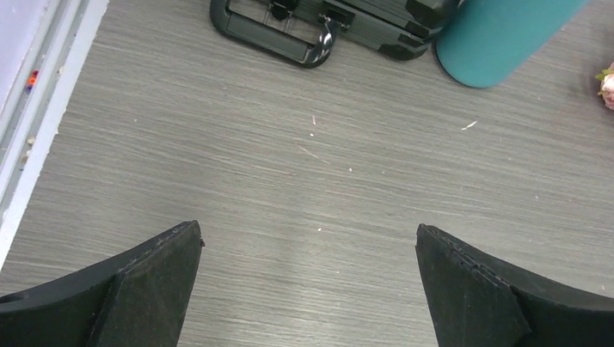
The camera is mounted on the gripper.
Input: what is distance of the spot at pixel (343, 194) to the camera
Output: About 389 millimeters
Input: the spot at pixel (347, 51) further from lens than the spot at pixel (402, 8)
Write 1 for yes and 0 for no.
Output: 1
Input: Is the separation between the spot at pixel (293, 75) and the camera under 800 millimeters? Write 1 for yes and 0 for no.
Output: 1
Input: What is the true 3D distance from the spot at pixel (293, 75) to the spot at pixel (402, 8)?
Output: About 131 millimeters
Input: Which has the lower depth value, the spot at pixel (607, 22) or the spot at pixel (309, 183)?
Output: The spot at pixel (309, 183)
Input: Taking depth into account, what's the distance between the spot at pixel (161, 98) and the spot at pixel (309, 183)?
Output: About 176 millimeters
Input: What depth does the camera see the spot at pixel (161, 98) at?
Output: About 387 millimeters
